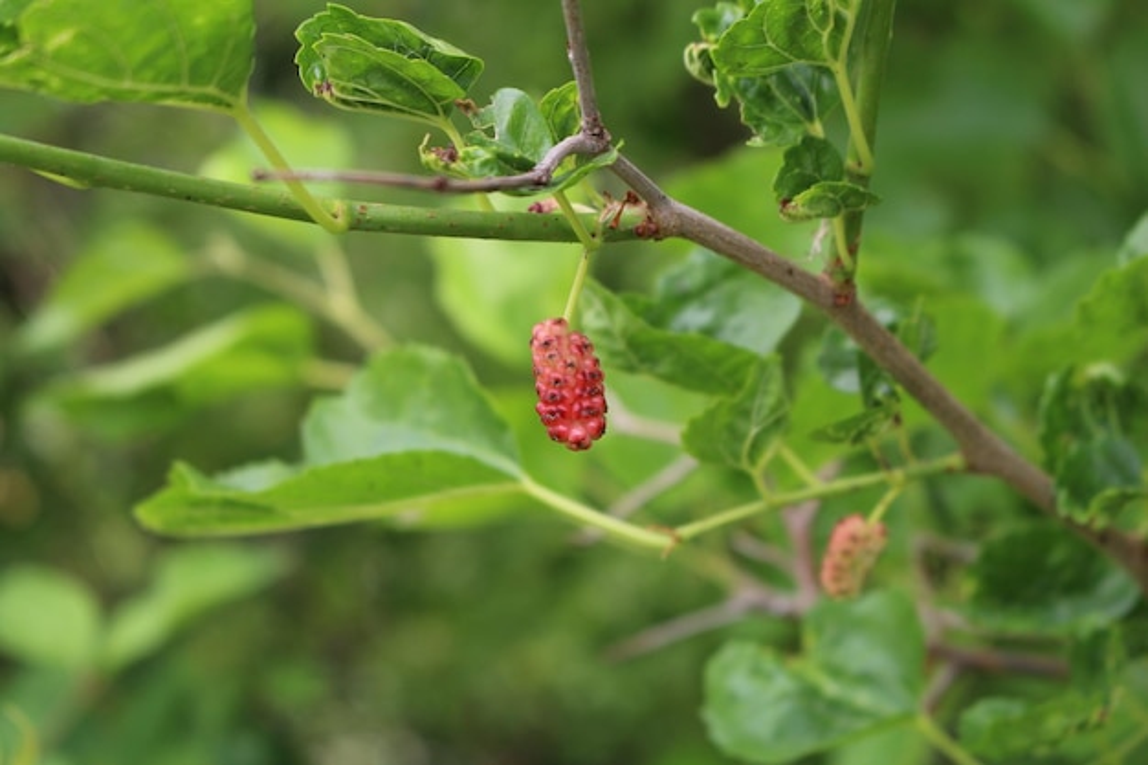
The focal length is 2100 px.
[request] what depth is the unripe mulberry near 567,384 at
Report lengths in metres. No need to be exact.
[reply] About 0.29 m
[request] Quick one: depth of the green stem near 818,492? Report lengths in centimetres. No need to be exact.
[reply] About 35 cm
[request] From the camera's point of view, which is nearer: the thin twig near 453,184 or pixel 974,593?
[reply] The thin twig near 453,184
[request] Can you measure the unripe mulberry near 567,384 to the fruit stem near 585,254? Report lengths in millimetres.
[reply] About 18 mm
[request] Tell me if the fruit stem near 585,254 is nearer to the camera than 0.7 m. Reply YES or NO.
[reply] YES
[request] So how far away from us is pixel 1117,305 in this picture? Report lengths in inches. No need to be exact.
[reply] About 15 in
